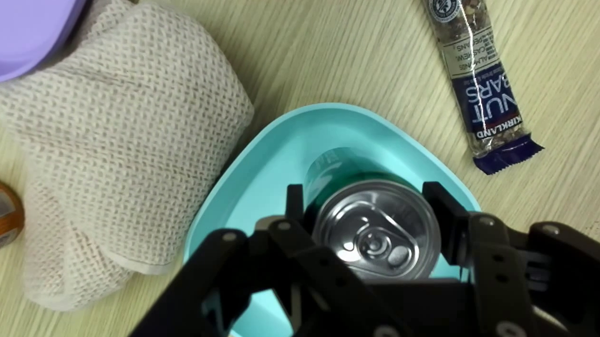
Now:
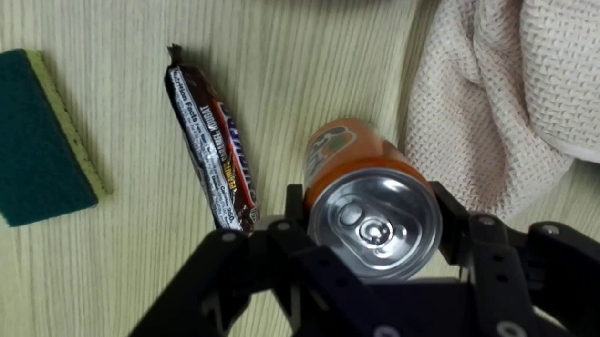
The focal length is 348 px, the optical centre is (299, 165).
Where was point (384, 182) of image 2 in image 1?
out of view
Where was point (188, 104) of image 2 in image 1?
out of view
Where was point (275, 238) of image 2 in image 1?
on the gripper
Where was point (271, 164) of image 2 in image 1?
out of view
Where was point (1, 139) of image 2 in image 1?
out of view
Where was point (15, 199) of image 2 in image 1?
out of view
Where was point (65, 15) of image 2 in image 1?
out of view
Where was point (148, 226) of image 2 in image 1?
out of view
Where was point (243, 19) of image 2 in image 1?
out of view
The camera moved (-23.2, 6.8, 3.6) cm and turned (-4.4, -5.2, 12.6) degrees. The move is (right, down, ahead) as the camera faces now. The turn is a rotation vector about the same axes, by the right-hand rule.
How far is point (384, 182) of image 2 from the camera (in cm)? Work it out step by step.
In image 1: out of view, so can't triangulate
Estimated depth ≈ 14.0 cm
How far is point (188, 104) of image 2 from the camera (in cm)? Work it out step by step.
In image 1: out of view, so can't triangulate
Estimated depth ≈ 21.0 cm
